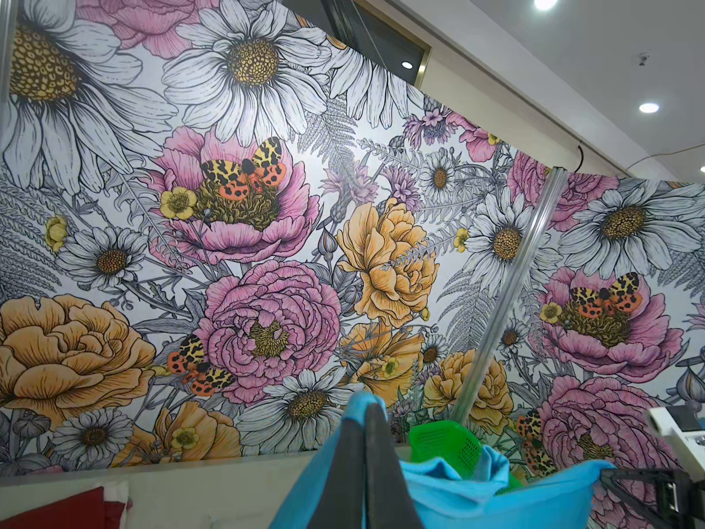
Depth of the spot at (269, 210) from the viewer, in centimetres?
64.1
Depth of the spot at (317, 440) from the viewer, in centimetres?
87.3
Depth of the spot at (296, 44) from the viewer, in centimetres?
56.5
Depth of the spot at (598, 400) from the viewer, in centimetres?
71.4
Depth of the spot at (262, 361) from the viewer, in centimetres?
74.2
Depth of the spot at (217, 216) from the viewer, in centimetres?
61.0
